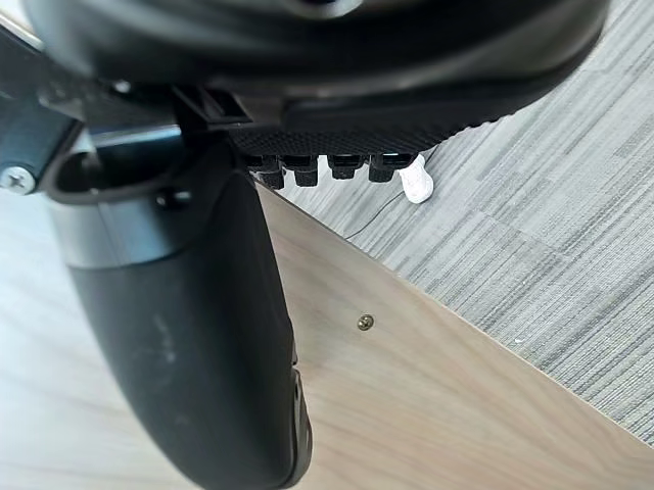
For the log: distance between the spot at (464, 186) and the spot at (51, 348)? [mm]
1195 millimeters

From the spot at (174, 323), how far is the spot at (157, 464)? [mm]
It's about 138 millimeters.

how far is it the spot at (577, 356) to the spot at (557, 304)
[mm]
They're about 118 millimeters apart.

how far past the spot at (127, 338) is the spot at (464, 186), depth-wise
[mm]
It's 1064 millimeters farther away.

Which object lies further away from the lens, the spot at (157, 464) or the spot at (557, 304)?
My answer is the spot at (557, 304).

